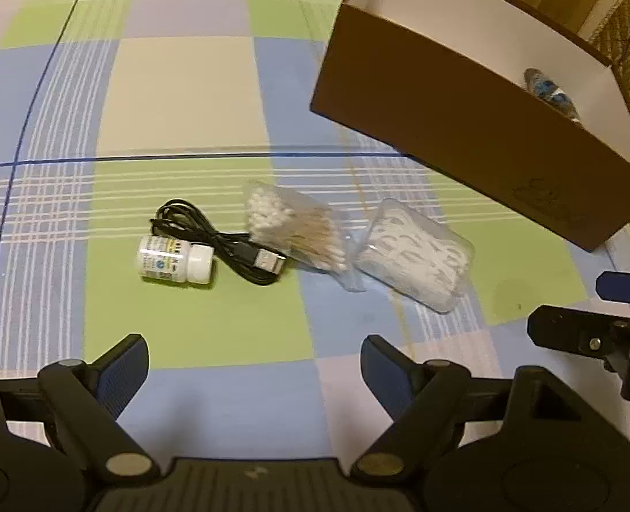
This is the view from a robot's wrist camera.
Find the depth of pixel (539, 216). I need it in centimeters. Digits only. 39.3
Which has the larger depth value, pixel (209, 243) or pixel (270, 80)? pixel (270, 80)
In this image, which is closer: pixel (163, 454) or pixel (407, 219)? pixel (163, 454)
